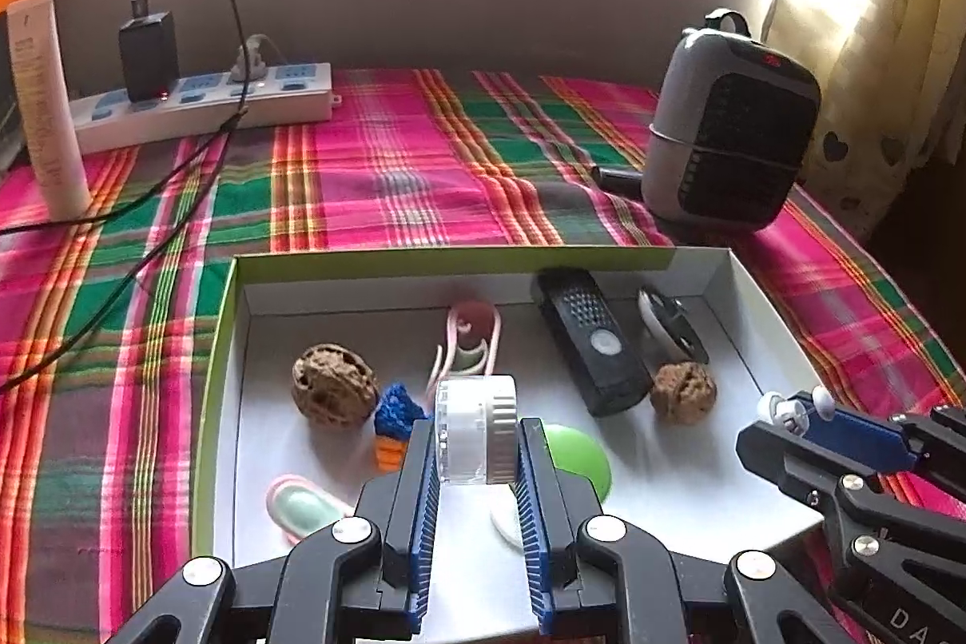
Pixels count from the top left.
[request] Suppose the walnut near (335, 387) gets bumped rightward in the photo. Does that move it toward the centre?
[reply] Yes.
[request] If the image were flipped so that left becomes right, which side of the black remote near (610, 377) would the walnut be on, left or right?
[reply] Right.
